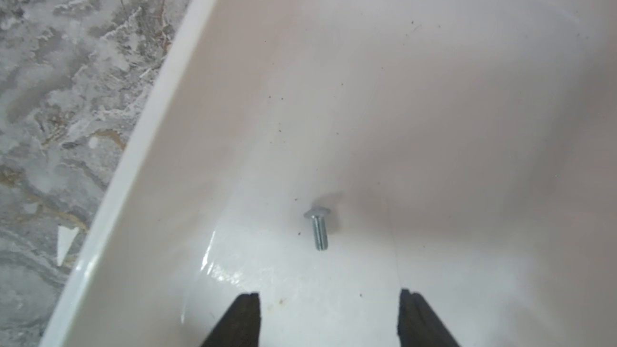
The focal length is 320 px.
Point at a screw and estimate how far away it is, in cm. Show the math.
Pixel: (317, 213)
Opposite edges: (315, 242), (317, 206)
Size in the image = sqrt((317 - 315)^2 + (242 - 206)^2) = 36 px
Real size ≈ 1.6 cm
Distance from the camera = focal length * real size / size in the image = 320 * 1.6 / 36 = 14.2 cm
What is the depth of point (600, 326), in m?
0.116
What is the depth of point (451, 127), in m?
0.146
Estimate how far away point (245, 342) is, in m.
0.080
